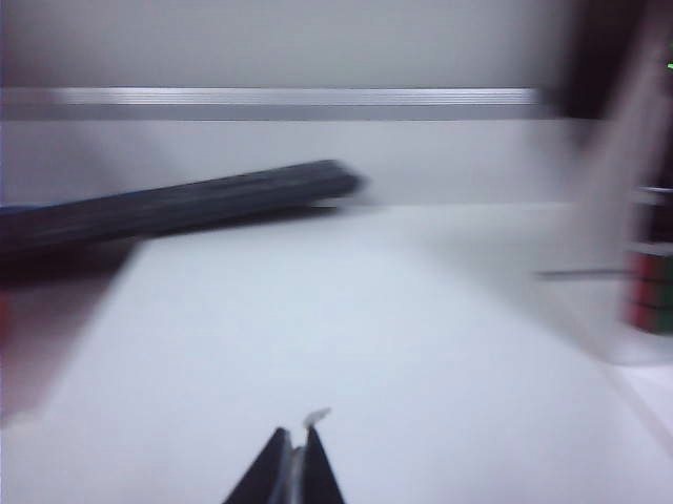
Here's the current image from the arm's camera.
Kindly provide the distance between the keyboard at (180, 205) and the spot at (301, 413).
26.7 cm
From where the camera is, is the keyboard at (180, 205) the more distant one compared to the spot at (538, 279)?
yes
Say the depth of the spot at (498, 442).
23.9 cm
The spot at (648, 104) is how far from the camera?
24.3 cm
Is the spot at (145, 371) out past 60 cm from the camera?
no
